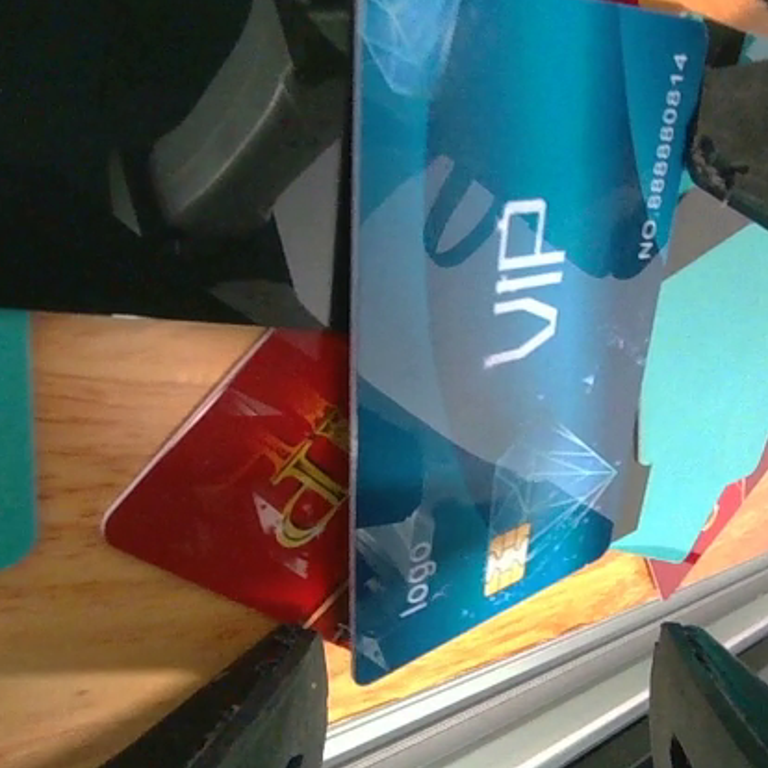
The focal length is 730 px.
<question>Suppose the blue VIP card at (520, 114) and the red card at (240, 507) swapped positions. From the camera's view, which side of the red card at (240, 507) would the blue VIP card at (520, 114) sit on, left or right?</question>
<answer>Left.</answer>
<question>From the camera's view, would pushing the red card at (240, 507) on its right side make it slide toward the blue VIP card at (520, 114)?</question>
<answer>No.</answer>
